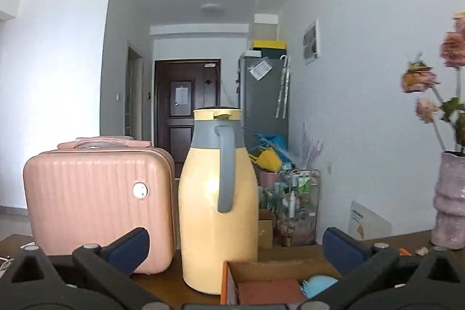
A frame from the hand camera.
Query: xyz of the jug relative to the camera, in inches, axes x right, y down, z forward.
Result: -1.0, 1.9, 15.1
